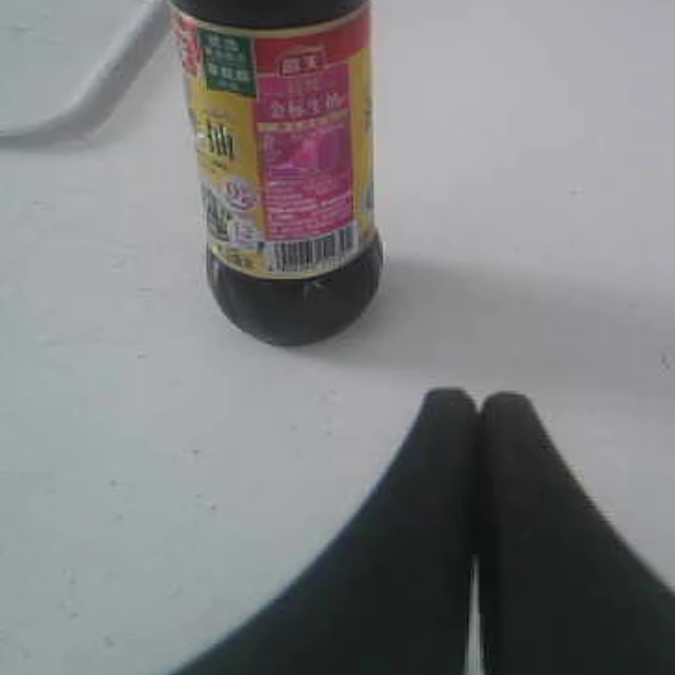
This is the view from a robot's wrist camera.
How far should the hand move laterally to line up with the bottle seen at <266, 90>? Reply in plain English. Measured sideways from the fingers, the position of the bottle seen at <266, 90> is 58 mm left.
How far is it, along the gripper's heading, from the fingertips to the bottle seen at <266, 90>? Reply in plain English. The approach-axis offset between the TCP and the bottle seen at <266, 90> is 162 mm.
